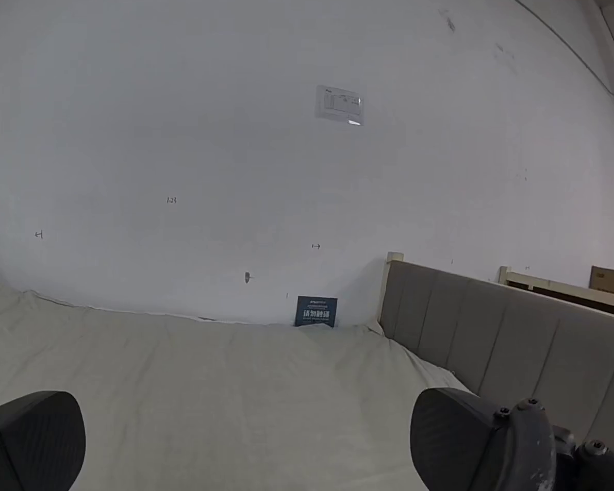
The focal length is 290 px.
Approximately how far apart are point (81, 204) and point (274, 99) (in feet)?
3.121

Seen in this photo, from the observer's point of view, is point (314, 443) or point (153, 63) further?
point (153, 63)

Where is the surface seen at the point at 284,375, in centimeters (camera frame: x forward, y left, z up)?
(70.4, 4.8, -33.5)

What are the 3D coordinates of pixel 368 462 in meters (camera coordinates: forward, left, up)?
(0.414, -0.124, -0.370)

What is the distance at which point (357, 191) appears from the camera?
126.4cm

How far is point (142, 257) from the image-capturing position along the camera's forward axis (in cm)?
105.5

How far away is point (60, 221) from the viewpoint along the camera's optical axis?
94.9cm

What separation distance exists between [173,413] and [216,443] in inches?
4.41

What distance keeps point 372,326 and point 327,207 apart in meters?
0.534

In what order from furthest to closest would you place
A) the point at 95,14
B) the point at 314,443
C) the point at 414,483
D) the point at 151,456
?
the point at 95,14 > the point at 314,443 > the point at 414,483 > the point at 151,456

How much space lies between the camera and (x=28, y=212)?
898 mm

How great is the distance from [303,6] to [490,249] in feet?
5.255

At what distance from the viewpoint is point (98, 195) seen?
991 millimetres

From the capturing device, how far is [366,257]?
4.242 ft

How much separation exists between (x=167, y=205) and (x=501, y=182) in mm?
1778

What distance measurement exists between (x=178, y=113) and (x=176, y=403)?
1.076 meters

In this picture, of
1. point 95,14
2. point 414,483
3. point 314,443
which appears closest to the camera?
point 414,483

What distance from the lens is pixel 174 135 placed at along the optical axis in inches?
41.66

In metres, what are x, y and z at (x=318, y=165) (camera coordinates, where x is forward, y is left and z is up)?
(1.215, -0.056, 0.336)

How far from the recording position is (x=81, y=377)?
466mm

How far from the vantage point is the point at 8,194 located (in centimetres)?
85.8

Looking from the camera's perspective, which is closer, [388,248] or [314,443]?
[314,443]
